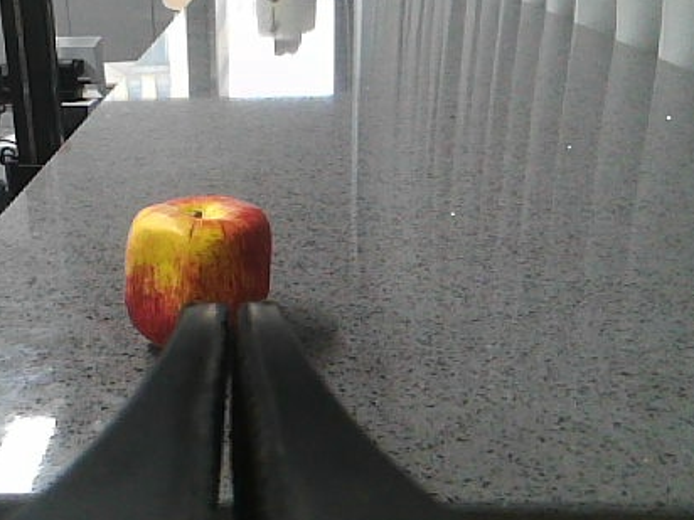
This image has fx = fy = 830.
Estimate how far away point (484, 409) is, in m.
0.341
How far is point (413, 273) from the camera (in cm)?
46.6
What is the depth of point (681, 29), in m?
0.972
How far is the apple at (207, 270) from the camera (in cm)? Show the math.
Physical size ~ 6.6 cm
Edge pixels: (125, 270), (270, 270)
Size in pixels = 270 - 125 = 145 px
Distance from the camera = focal length * physical size / size in pixels = 830 * 6.6 / 145 = 37.8 cm
